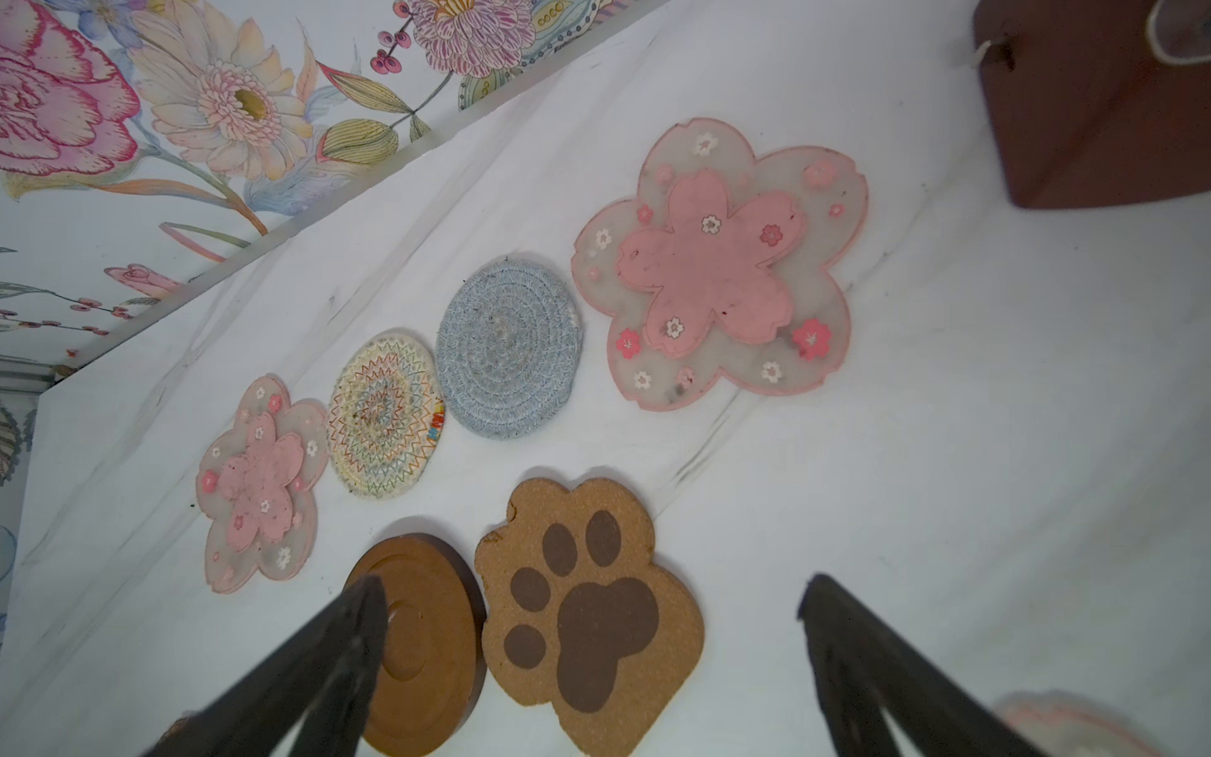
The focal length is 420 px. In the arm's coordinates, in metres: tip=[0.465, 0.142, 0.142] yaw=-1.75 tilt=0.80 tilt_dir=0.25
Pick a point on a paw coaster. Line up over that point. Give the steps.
Paw coaster: pixel (590, 603)
Spot straight below the gripper: (686, 529)
Gap right in the picture ≈ -0.049 m
Gap up in the picture ≈ -0.035 m
Picture right, in the arm's axes = (cos(yaw), sin(yaw)) = (cos(-1.75), sin(-1.75)) = (-0.178, -0.984)
Picture up, in the arm's axes = (-sin(yaw), cos(yaw)) = (0.984, -0.178)
Move = gap right · picture right + gap up · picture up = -0.049 · (-0.178, -0.984) + (-0.035) · (0.984, -0.178) = (-0.026, 0.054) m
Goal = tip + move = (0.465, 0.142) + (-0.026, 0.054) = (0.439, 0.196) m
Distance to move = √((-0.026)² + 0.054²) = 0.060 m
Lined up before moving (within 0.02 m)? 0.060 ≥ 0.02, so no
